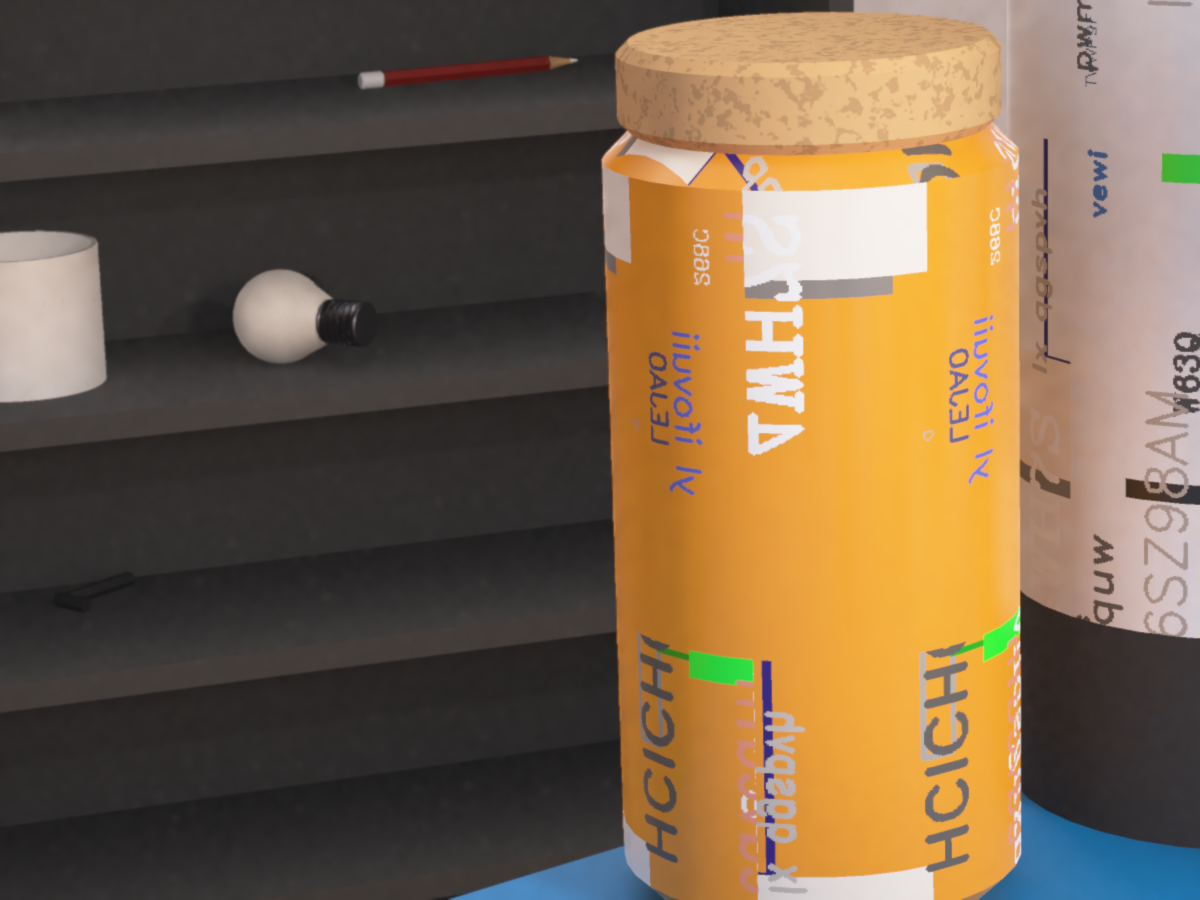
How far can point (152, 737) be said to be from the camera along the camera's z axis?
2167 mm

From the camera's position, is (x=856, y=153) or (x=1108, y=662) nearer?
(x=856, y=153)

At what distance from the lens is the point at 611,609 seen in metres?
2.050

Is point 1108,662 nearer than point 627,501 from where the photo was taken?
No

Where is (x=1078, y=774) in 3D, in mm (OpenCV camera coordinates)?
(88, 60, 662)

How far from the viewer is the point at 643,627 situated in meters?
0.613

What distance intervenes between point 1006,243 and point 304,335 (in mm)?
1423

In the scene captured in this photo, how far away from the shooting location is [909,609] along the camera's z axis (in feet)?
1.956

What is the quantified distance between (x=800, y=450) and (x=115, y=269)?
1.544 m

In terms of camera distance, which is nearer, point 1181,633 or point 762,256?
point 762,256

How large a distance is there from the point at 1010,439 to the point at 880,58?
0.238 feet

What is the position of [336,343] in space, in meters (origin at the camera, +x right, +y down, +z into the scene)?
(-0.148, -0.060, 2.008)

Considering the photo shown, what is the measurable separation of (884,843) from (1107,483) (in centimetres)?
8.3

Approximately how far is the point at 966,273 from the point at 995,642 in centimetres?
6.6

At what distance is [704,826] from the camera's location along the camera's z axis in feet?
2.003

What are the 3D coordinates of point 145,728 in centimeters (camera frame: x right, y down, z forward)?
(-27.4, 16.8, 216.4)

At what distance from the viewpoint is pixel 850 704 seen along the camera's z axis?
59.8cm

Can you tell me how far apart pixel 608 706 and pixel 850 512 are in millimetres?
1678

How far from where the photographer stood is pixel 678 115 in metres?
0.585

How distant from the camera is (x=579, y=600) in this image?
2.063 m

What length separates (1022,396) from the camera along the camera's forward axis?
26.06 inches
